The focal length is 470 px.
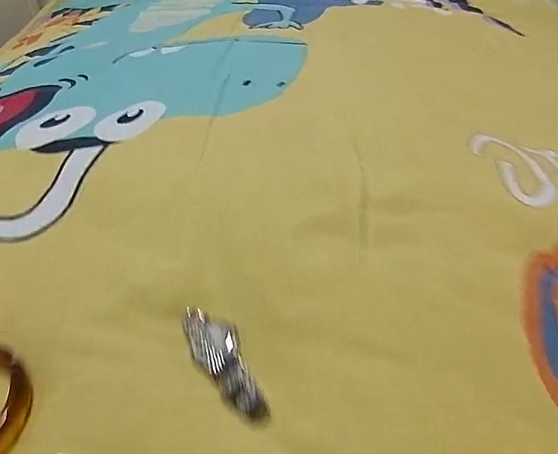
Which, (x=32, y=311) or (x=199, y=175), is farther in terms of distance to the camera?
(x=199, y=175)

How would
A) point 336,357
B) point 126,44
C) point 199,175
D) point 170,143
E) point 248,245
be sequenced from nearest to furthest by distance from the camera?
point 336,357
point 248,245
point 199,175
point 170,143
point 126,44

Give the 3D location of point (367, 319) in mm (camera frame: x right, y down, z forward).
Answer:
(41, 40, 208)

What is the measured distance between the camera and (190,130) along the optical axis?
367mm

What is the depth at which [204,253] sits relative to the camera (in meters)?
0.250

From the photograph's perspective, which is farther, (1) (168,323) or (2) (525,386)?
(1) (168,323)

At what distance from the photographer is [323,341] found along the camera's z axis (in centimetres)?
20.0

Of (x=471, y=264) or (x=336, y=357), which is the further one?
(x=471, y=264)

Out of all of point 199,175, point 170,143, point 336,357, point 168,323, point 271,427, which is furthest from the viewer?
point 170,143

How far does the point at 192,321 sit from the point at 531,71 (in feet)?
1.749

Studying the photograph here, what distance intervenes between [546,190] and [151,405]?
0.282 metres

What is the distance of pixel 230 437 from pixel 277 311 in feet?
0.217

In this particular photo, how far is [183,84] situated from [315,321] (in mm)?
335

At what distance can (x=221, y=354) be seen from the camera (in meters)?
0.198

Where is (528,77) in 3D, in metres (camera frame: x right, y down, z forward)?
(0.304, -0.198, 0.493)

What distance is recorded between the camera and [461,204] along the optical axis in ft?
0.895

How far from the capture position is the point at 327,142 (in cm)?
33.7

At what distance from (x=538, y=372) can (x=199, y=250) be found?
183mm

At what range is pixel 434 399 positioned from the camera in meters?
0.174

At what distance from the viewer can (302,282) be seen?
0.228m

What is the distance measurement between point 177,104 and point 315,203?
0.671 ft

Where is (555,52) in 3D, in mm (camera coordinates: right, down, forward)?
(443, -305, 620)

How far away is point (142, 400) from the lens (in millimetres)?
183
